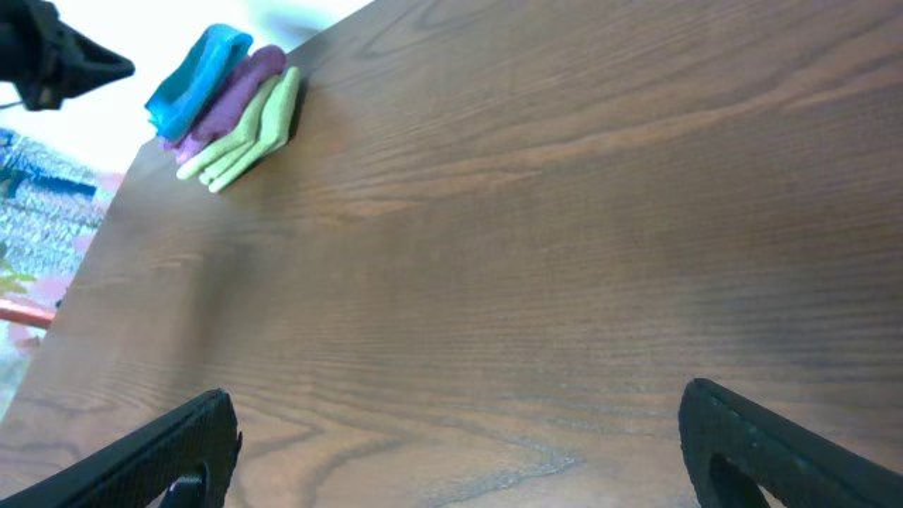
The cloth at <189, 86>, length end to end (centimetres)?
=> It comes to about 15.5 centimetres.
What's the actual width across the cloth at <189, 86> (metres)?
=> Best guess: 0.055 metres.
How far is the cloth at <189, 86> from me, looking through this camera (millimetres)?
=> Roughly 543 millimetres from the viewpoint.
